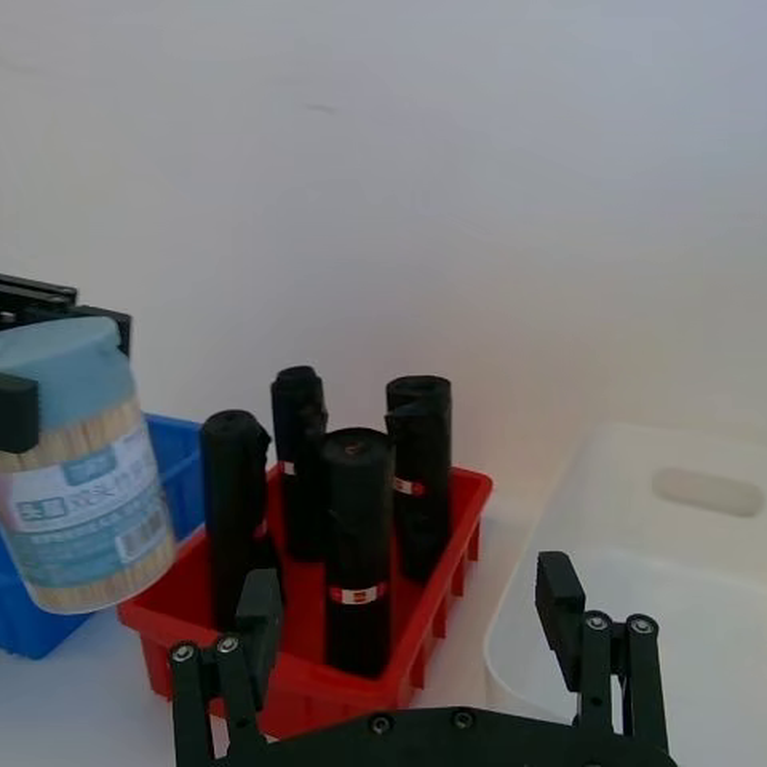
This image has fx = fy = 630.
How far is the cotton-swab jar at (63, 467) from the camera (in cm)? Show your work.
Physical span: about 8.6 cm
Endpoints: (17, 328), (109, 604)
Span in the image = sqrt((109 - 17)^2 + (604 - 328)^2) = 291 px
Depth = focal length * physical span / span in the image = 630 * 8.6 / 291 = 18.6 cm
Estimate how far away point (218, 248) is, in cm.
64.8
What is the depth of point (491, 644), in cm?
29.3
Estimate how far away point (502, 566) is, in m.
0.514
